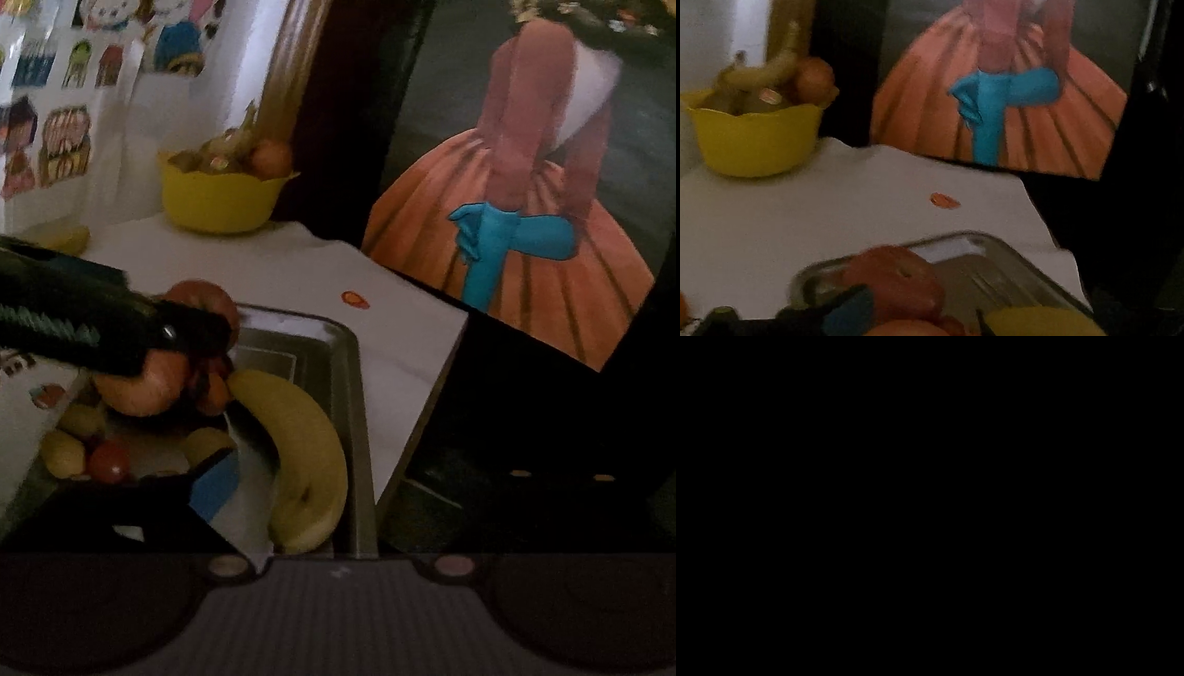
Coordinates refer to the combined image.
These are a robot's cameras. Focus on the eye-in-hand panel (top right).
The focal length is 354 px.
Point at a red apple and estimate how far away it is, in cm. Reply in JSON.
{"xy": [894, 282], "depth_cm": 21.6}
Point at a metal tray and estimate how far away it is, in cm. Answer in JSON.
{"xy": [1016, 263], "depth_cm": 32.4}
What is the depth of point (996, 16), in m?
0.687
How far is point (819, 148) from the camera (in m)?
0.502
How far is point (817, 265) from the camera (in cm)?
26.9
